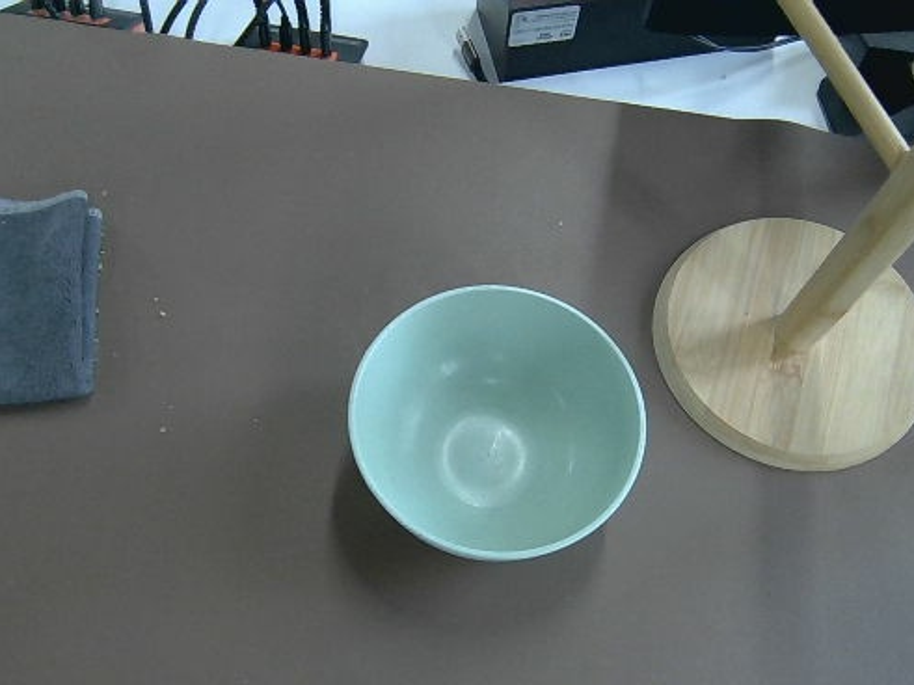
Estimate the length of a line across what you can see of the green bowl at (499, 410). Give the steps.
True size ≈ 13.3 cm
Edges: (349, 422), (645, 422)
Size in the image = 645 - 349 = 296 px
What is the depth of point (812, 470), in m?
0.443
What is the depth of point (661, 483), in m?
0.438
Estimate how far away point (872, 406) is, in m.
0.447
